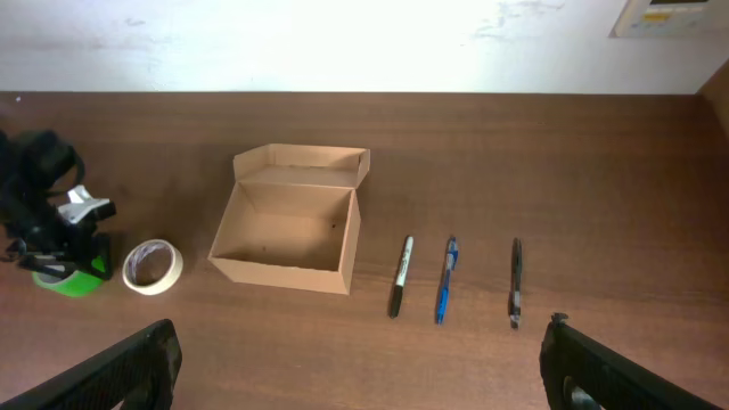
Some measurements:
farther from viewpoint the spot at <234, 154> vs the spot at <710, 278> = the spot at <234, 154>
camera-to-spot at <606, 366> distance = 0.071 metres
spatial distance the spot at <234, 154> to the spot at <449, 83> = 0.462 metres
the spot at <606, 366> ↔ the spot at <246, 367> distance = 0.554 metres
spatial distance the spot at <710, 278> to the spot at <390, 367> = 0.494 metres
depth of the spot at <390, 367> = 0.522 metres
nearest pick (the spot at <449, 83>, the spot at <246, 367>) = the spot at <246, 367>
